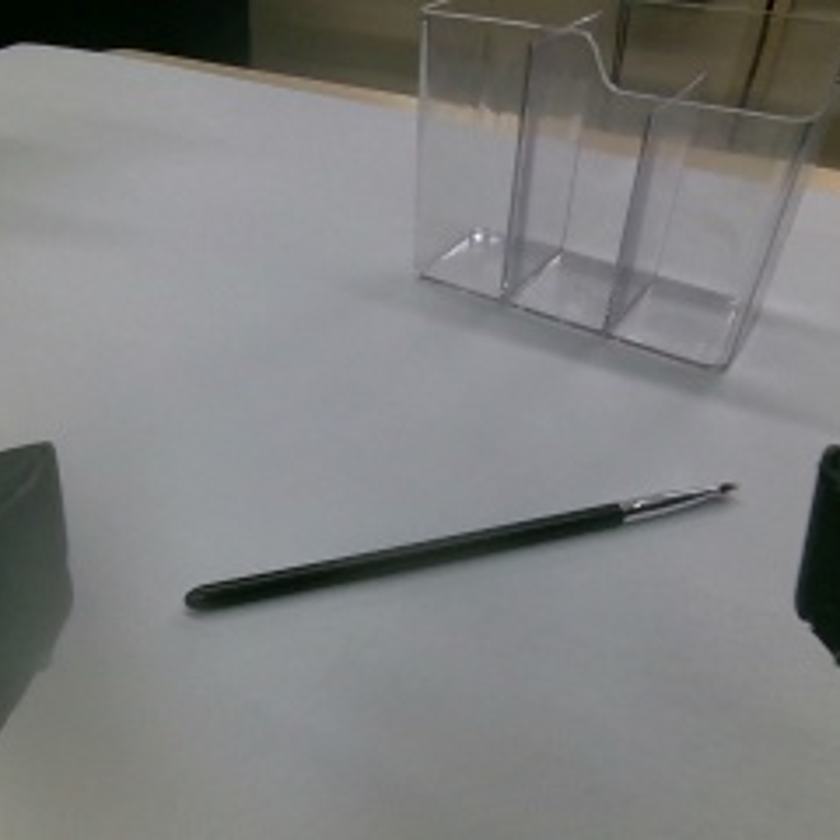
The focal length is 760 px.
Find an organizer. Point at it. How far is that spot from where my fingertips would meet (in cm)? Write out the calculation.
Where the fingertips would meet: at (422, 462), depth ≈ 11.2 cm
Organizer: at (624, 117), depth ≈ 23.1 cm
Forward = object depth - fingertip depth = 23.1 - 11.2 = 11.9 cm
Right of the fingertips ≈ 7.1 cm
Down from the fingertips ≈ -9.9 cm
Distance = √(forward² + right² + down²) = √(11.9² + 7.1² + (-9.9)²) = 17.0 cm
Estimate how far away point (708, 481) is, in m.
0.219
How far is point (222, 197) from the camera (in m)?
0.382
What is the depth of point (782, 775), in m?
0.152
